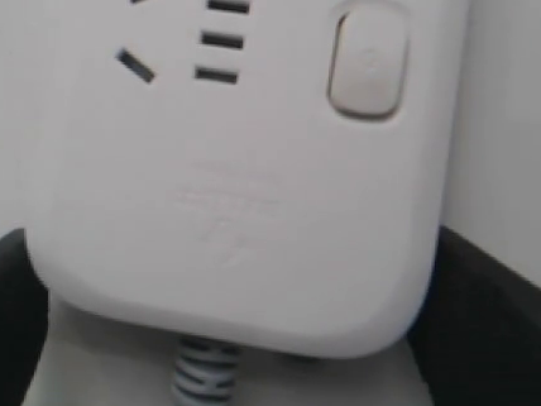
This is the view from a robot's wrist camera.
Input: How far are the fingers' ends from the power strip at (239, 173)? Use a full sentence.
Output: Right now, the power strip at (239, 173) is 3.0 cm from the gripper tips.
